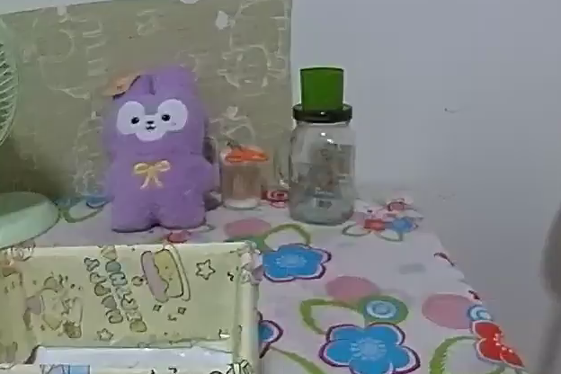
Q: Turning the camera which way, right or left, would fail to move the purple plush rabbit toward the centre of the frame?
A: right
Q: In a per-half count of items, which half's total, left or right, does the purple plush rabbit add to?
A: left
